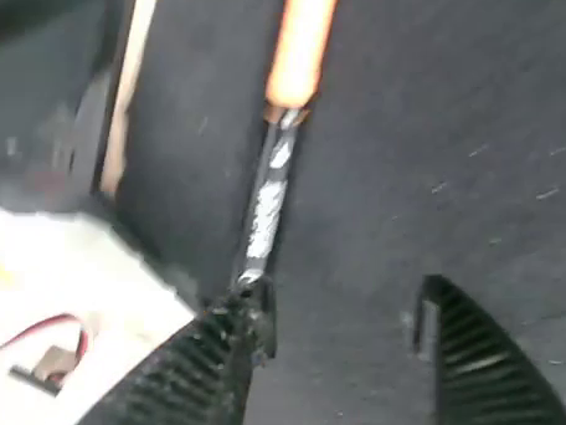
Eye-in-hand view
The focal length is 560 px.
Find the distance between the spot at pixel (353, 337) and the camera. Measure in cm. Just the number. Answer: 19.1
i need the depth for the spot at pixel (142, 174)
Measure in cm. Just the number. Answer: 17.4
Which is nearest the camera out of the spot at pixel (204, 40) and the spot at pixel (25, 154)? Answer: spot at pixel (204, 40)
Estimate the camera's range to the spot at pixel (211, 136). Measure in cm. Just the number. Answer: 16.1
How far is the spot at pixel (353, 337) located from the spot at pixel (211, 136)? Measure in cm. Just the number. Answer: 8.4
So how far away from us is the spot at pixel (253, 42) in this picture? Measure in cm. Just the number. Answer: 14.4
